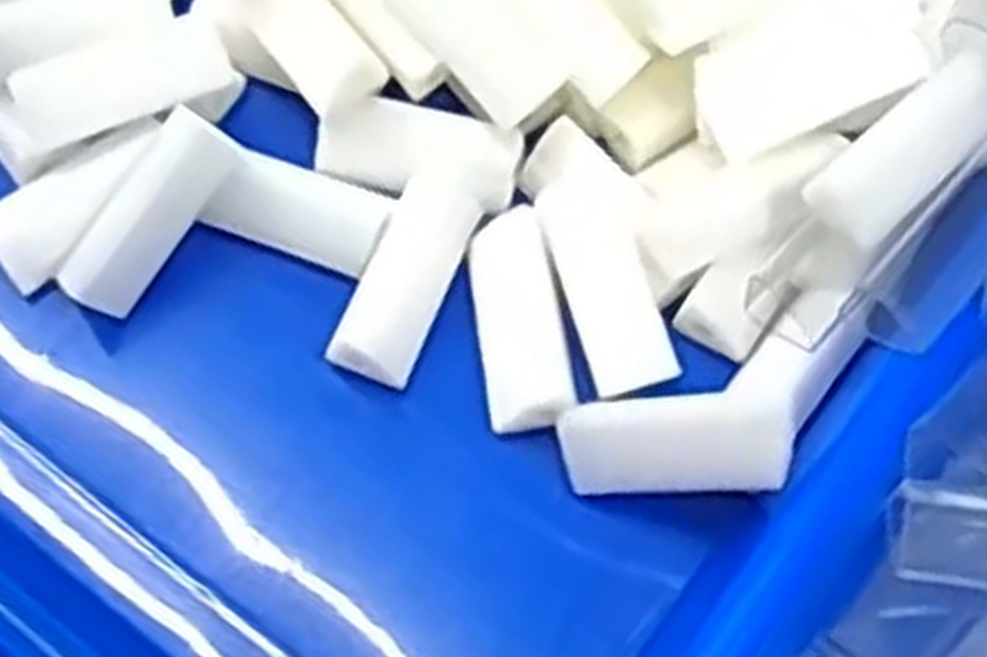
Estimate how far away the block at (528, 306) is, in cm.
32.0
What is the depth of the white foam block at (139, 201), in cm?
32.4
